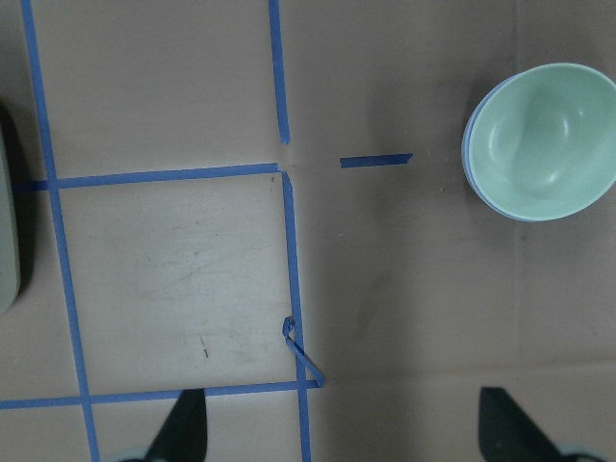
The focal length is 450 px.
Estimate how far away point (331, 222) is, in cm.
46.5
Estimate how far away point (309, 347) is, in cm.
48.7
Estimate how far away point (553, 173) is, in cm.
43.9
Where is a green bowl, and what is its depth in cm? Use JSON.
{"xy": [539, 140], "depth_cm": 43.9}
